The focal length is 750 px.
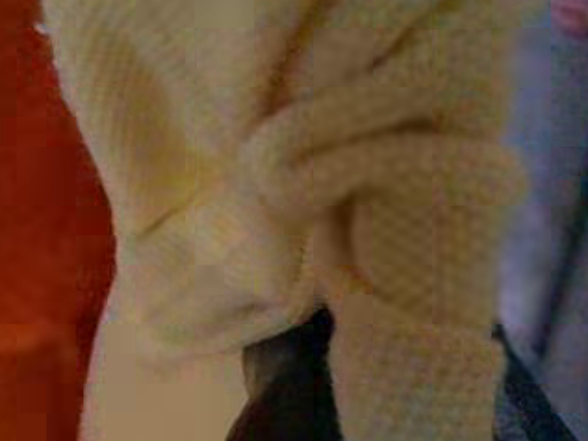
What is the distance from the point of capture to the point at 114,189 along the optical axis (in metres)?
0.079

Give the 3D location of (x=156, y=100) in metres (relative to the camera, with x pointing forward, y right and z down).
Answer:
(0.069, -0.012, -0.011)

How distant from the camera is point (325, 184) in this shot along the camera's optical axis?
6.1 centimetres

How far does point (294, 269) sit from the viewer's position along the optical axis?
0.070 meters

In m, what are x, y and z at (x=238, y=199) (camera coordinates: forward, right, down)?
(0.070, -0.005, -0.002)

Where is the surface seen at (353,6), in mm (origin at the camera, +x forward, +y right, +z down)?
(59, 5, -16)

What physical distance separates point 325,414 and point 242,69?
0.030 metres

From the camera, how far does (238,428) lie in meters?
0.068

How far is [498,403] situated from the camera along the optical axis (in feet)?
0.194

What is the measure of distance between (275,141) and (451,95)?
14 millimetres

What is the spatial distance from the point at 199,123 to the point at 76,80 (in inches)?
0.47

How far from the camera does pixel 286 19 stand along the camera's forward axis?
5.9 centimetres

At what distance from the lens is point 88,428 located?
10.9 cm

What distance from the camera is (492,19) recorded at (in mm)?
59

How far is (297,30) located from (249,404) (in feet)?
0.112

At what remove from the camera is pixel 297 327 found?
0.076 metres

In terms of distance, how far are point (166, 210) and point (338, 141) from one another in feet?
0.083
